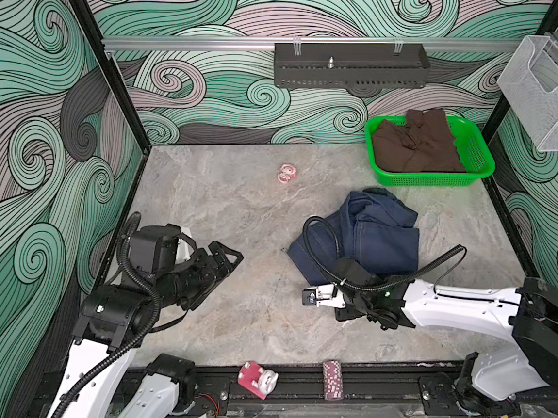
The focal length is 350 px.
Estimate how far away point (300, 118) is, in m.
1.211
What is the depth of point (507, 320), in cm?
45.9
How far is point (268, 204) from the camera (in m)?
1.085
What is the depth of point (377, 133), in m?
1.187
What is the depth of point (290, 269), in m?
0.948
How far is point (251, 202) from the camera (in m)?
1.093
